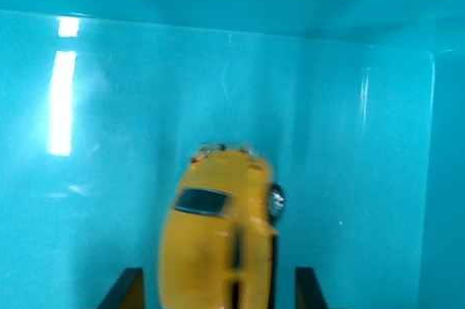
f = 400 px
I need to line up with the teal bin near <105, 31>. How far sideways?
About 5 cm to the left, I think.

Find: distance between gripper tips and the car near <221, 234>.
About 4 cm.

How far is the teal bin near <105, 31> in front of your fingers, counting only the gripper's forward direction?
The teal bin near <105, 31>: 2 cm.

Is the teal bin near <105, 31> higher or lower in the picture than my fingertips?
The teal bin near <105, 31> is higher in the picture.

